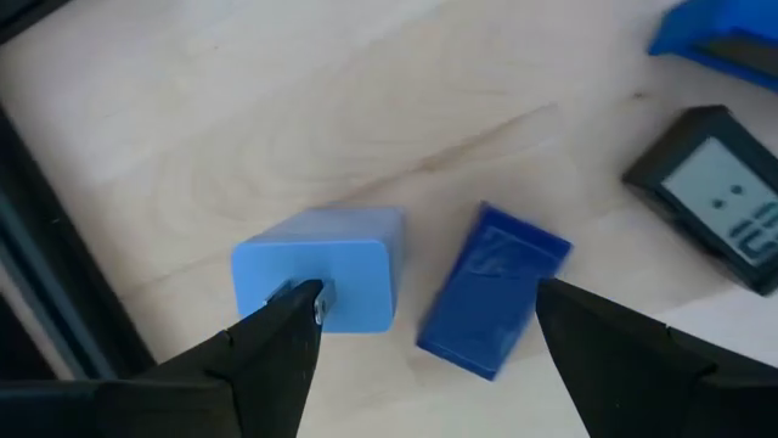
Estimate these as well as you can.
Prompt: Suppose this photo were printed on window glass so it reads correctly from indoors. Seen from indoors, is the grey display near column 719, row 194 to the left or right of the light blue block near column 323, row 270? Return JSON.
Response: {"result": "right"}

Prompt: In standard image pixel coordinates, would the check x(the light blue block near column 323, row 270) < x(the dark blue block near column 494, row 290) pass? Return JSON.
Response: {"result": "yes"}

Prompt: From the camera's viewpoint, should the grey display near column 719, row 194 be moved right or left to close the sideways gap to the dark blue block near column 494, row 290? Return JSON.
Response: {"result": "left"}

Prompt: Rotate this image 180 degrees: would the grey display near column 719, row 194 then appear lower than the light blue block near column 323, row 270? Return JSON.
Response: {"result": "yes"}

